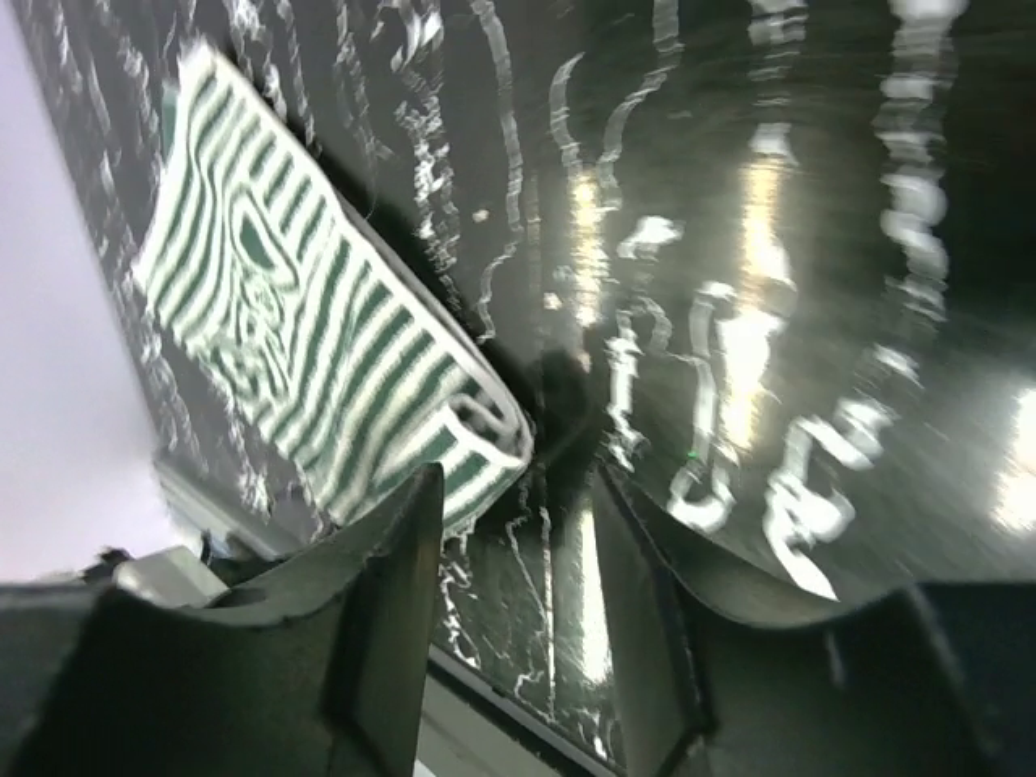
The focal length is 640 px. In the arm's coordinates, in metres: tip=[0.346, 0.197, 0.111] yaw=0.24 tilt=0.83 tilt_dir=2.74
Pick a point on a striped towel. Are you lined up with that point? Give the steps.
Striped towel: pixel (267, 279)
Where the gripper would land if lowered vertically: (713, 362)
Error right in the picture ≈ -0.273 m
Error up in the picture ≈ -0.008 m, after correcting for the viewing angle (in raw pixels, the point is above the landing spot)
Picture right, in the arm's axes = (cos(yaw), sin(yaw)) = (cos(0.24), sin(0.24)) = (0.971, 0.238)
Picture up, in the arm's axes = (-sin(yaw), cos(yaw)) = (-0.238, 0.971)
Move = error right * picture right + error up * picture up = -0.273 * (0.971, 0.238) + (-0.008) * (-0.238, 0.971) = (-0.263, -0.073) m
Goal = tip + move = (0.346, 0.197) + (-0.263, -0.073) = (0.083, 0.124) m
Length of the move = sqrt((-0.263)^2 + (-0.073)^2) = 0.273 m
Lined up (within 0.02 m)? 0.273 >= 0.02, so no
